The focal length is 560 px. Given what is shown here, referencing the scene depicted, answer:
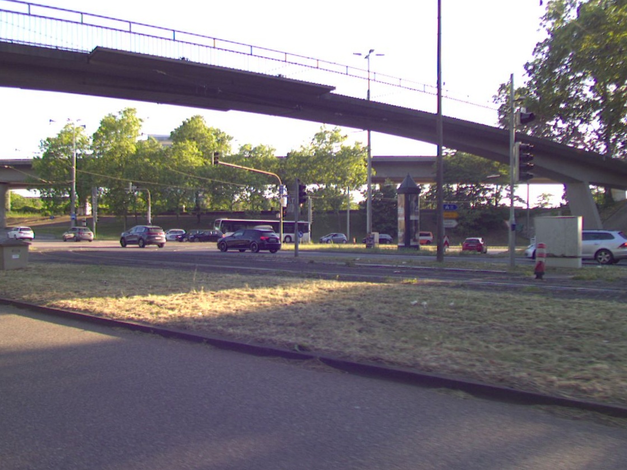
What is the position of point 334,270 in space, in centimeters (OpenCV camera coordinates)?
(69, 116, 1905)

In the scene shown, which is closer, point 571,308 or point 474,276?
point 571,308

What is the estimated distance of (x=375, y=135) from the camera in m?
26.7

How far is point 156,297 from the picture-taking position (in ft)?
36.0

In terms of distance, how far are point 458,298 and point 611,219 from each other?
38.8 m

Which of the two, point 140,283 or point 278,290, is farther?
point 140,283

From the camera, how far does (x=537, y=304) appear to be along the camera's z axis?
980 centimetres

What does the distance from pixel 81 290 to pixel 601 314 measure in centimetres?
1019

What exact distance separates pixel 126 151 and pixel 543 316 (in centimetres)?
7500

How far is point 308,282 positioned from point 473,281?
4.34 meters

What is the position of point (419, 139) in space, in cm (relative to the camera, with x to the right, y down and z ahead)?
(502, -445, 2715)

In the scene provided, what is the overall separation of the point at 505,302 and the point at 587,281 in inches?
251

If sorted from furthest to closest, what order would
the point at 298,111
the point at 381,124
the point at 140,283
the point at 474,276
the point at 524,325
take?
the point at 381,124 > the point at 298,111 > the point at 474,276 > the point at 140,283 > the point at 524,325

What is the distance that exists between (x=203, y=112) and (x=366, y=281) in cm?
1069

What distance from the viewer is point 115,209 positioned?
7757 centimetres

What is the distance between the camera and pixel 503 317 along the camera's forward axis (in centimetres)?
845

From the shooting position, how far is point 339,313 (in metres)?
8.99

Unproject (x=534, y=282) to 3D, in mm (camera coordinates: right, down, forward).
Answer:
(5475, 1135, 14464)

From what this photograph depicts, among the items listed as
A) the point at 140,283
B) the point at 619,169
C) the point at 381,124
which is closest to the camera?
the point at 140,283

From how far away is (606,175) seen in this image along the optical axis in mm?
37147

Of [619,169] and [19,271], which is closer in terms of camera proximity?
[19,271]

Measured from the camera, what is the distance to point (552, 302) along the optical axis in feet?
33.7

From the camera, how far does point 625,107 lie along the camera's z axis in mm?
45441
